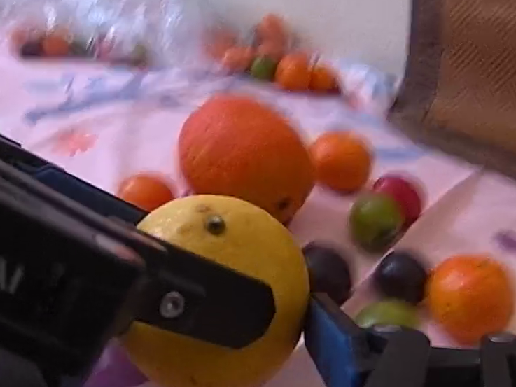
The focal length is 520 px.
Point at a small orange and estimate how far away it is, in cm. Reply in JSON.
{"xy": [341, 155], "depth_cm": 30.8}
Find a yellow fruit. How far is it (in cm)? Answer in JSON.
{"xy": [251, 243], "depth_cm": 12.4}
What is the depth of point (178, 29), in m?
0.511
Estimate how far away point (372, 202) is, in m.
0.271
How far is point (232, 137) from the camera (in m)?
0.255
